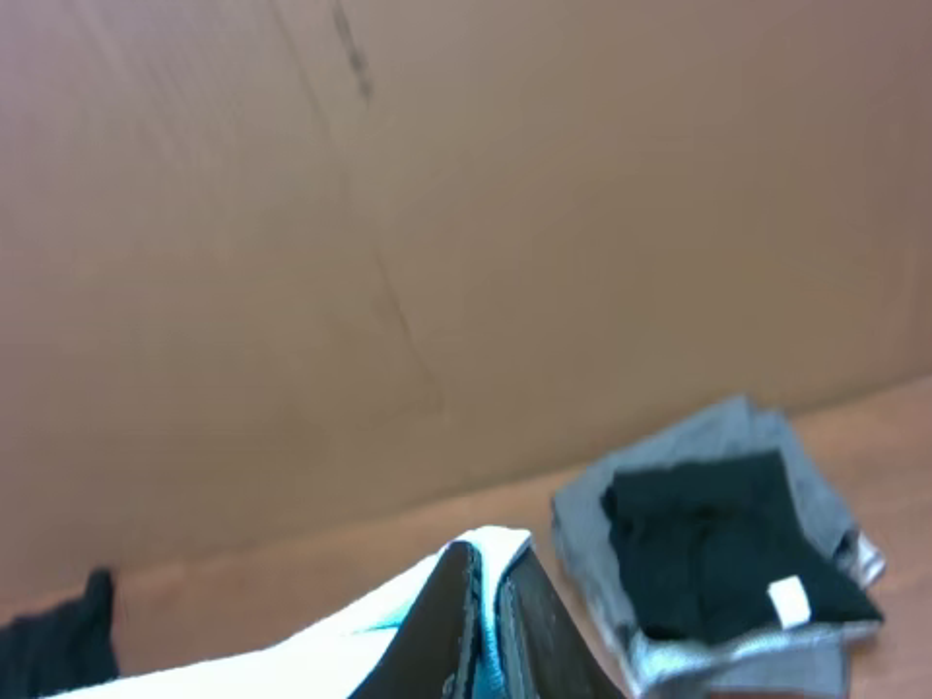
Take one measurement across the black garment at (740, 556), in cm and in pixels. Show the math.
Actual span: about 17.0 cm
Opposite edges: (727, 460), (751, 629)
Apparent span = sqrt((751 - 727)^2 + (629 - 460)^2) = 171 px
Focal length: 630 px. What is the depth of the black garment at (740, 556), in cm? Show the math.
Depth = focal length * actual span / apparent span = 630 * 17.0 / 171 = 62.6 cm
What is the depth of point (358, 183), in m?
0.615
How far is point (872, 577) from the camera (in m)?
0.643
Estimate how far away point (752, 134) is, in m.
0.627
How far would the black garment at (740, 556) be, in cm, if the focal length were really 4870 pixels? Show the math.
Depth = focal length * actual span / apparent span = 4870 * 17.0 / 171 = 484.2 cm
